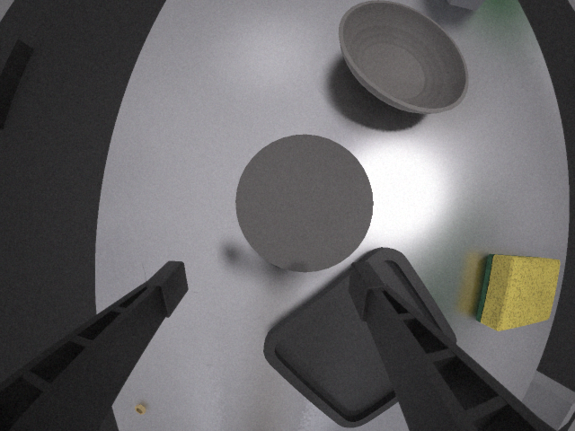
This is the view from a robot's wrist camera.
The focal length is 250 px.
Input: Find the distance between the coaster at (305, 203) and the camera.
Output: Depth: 16.5 cm.
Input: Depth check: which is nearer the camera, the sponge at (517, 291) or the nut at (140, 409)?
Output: Pretty sure it's the sponge.
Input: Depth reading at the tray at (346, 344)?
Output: The camera is 16.3 cm from the tray at (346, 344).
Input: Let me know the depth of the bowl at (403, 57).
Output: 16.9 cm.
